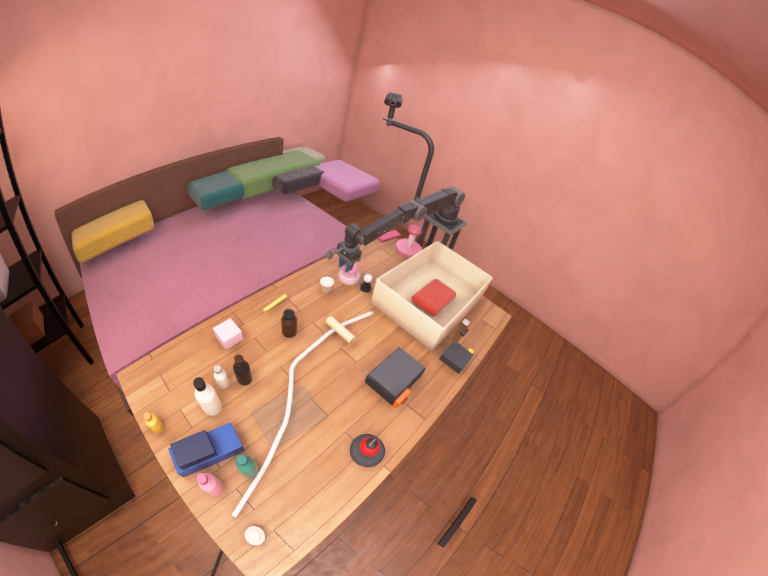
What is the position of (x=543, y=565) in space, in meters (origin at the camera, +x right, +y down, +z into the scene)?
(0.908, 1.579, 1.104)

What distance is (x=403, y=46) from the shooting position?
87.86 inches

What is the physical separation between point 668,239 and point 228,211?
3330 millimetres

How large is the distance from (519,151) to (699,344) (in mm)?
2243

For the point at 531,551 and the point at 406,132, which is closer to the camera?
the point at 531,551

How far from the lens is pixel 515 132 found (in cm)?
206.0

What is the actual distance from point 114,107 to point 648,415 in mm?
4935

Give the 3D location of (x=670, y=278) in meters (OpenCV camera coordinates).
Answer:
(2.183, -0.072, 1.667)

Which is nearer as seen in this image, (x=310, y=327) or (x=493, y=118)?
(x=310, y=327)

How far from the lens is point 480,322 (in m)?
1.392

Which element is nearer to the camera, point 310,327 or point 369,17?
point 310,327

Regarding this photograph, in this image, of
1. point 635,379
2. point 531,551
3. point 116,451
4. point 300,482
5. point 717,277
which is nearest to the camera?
point 300,482

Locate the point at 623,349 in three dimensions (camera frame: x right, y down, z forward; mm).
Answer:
(2107, 541, 2145)

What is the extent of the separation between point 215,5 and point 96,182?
1502 millimetres

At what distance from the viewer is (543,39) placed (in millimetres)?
1538

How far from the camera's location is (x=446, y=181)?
2662 mm

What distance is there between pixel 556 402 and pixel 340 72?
3518 mm

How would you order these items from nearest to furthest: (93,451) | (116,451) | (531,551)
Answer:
(93,451), (116,451), (531,551)

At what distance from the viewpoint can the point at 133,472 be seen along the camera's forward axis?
105.7 centimetres

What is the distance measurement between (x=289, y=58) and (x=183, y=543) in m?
3.396

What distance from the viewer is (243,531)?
1.981 feet

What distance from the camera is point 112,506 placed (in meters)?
0.841

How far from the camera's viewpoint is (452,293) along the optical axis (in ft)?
4.644
